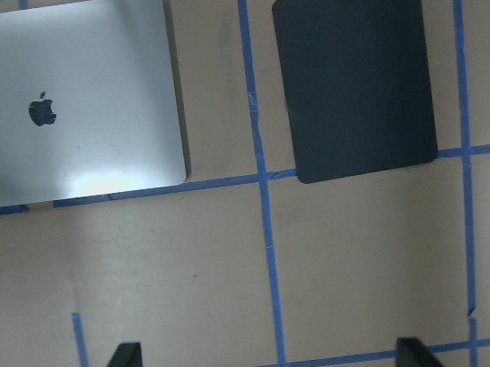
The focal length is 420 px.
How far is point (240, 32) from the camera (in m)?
0.458
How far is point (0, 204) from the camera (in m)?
0.481
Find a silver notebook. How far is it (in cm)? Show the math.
Location: (62, 100)
Edge pixels: (42, 7), (67, 198)
Apparent size = sqrt((67 - 42)^2 + (198 - 7)^2) = 193 px
Real size: about 21.1 cm
Distance from the camera = focal length * real size / apparent size = 420 * 21.1 / 193 = 45.9 cm
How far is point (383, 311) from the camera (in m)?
0.502
